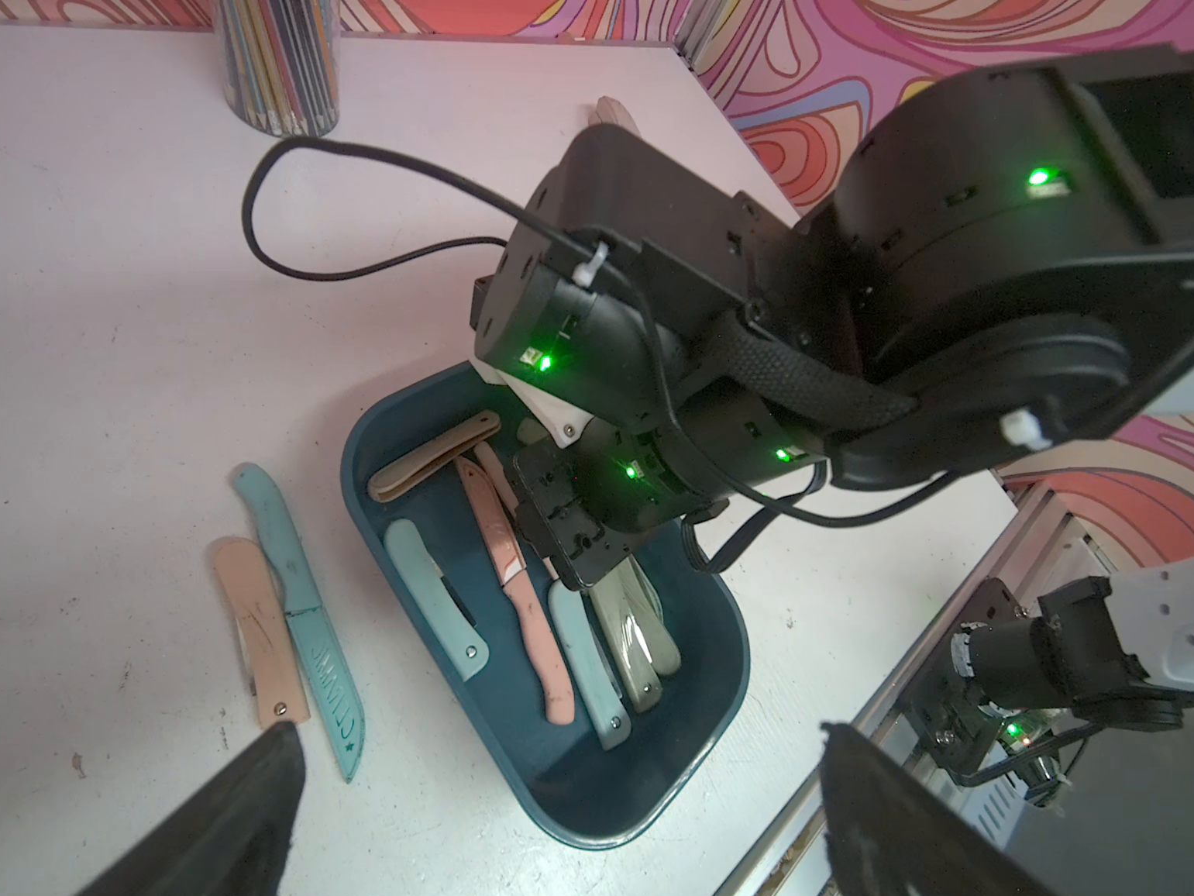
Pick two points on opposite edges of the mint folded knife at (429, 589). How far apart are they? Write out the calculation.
Real span ≈ 9.5 cm
Edge pixels: (390, 523), (479, 671)
Span in the image = √((479 - 390)² + (671 - 523)²) = 173 px
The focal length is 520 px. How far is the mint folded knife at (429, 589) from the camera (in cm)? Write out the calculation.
Depth = focal length · real span / span in the image = 520 · 9.5 / 173 = 28.6 cm
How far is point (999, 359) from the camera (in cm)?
11.4
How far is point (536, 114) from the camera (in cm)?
54.7
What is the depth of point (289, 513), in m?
0.301
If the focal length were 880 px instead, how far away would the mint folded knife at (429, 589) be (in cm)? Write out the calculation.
Depth = focal length · real span / span in the image = 880 · 9.5 / 173 = 48.3 cm
